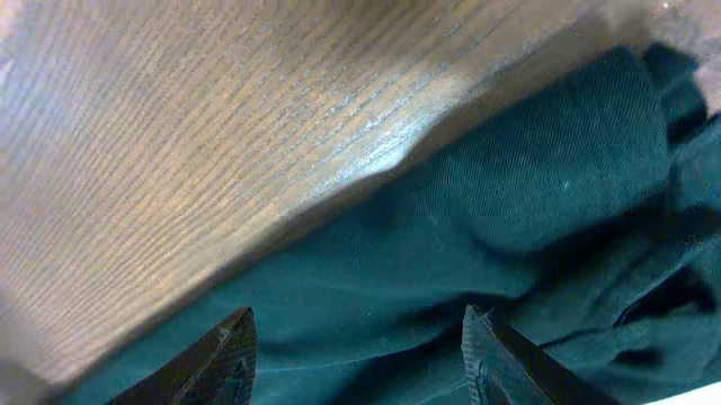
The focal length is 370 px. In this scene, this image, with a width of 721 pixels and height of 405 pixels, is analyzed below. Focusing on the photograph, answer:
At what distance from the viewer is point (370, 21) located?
0.472 feet

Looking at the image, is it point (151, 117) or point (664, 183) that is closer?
point (664, 183)

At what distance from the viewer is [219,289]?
222 millimetres

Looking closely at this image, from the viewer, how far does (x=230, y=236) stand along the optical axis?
8.08 inches

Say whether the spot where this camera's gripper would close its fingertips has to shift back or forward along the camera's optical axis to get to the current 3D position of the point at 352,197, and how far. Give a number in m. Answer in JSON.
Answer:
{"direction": "forward", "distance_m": 0.081}

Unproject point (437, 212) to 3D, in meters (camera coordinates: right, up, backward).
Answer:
(0.035, -0.005, -0.161)

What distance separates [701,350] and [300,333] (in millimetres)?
187

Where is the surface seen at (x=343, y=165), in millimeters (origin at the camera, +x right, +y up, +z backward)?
(-7, 16, -171)

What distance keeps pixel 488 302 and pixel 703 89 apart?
0.11 m

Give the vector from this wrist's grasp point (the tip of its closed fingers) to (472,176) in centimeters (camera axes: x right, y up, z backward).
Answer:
(4.8, 4.5, -5.7)

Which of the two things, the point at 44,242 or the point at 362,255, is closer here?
the point at 362,255

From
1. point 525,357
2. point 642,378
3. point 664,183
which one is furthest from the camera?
point 642,378

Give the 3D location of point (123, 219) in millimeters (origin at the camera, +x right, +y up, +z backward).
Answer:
(-143, -12, -222)

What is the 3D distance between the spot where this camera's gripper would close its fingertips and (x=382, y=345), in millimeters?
112

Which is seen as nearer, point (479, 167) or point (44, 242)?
point (479, 167)

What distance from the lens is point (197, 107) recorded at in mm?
179

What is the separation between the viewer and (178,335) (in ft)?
0.82

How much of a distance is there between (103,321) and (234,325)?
0.25 meters

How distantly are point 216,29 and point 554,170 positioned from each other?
0.15 meters

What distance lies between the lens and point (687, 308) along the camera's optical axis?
14.7 centimetres

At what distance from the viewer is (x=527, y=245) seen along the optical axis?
15.7 cm

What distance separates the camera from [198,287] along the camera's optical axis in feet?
0.75

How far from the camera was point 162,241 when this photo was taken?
221 mm

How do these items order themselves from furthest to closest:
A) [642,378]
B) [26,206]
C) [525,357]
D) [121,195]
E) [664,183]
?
[26,206] > [121,195] > [642,378] > [664,183] > [525,357]

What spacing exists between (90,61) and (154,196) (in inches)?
2.97

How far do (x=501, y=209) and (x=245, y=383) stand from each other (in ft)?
0.38

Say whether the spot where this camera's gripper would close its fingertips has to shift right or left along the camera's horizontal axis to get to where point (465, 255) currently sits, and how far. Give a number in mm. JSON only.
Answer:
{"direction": "right", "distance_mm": 49}
